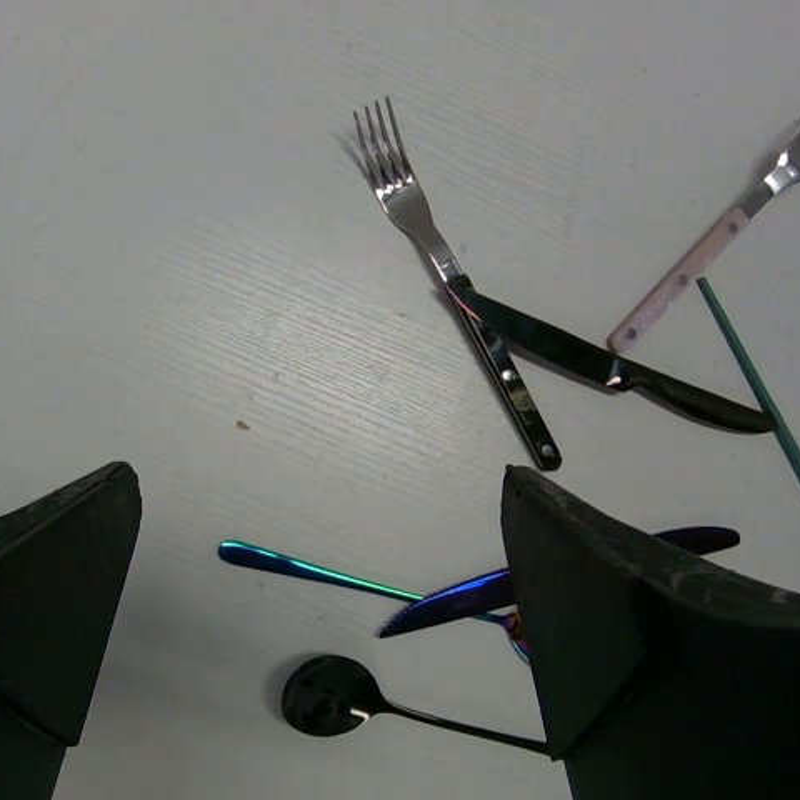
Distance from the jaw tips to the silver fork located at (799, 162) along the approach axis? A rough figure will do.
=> 28 centimeters
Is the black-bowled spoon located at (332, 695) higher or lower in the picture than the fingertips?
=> lower
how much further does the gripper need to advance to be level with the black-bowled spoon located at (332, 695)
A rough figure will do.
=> 1 centimeter
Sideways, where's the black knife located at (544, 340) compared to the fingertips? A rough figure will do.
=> 11 centimeters right
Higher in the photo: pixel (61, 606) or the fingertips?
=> the fingertips
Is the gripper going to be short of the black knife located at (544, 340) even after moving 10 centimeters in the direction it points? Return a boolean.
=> true
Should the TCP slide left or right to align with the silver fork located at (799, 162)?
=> right
